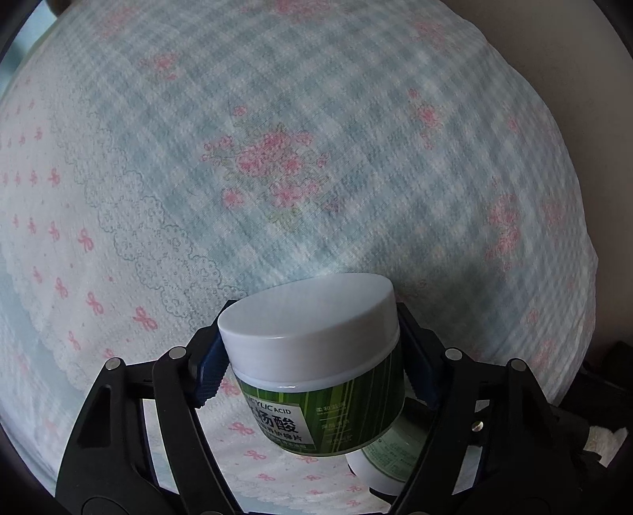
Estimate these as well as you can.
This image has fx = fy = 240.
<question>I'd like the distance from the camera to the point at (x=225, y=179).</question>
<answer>about 15.8 centimetres</answer>
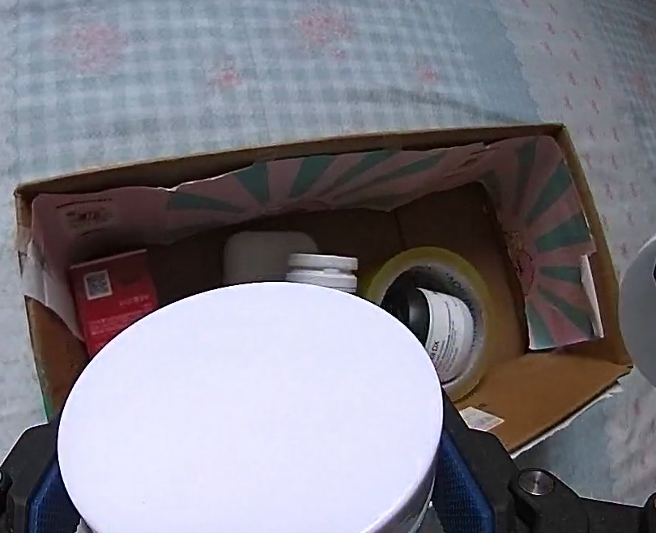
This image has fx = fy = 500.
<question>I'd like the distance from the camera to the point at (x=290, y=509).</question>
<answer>about 7.1 centimetres</answer>
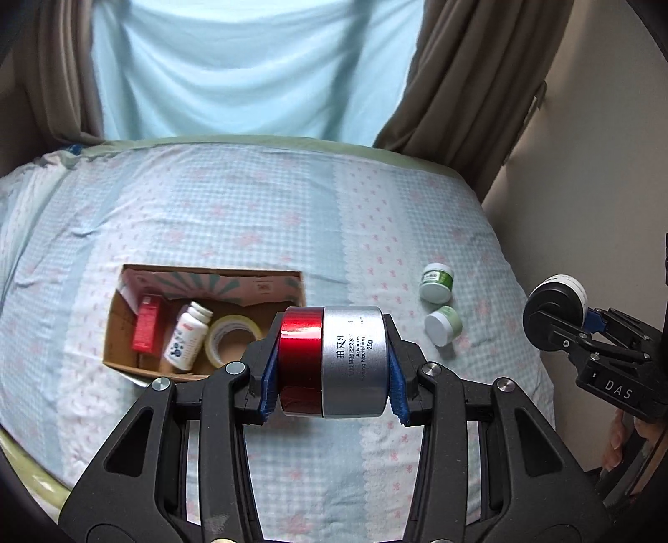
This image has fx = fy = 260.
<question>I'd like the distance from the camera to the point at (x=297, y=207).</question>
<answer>about 59.0 centimetres</answer>
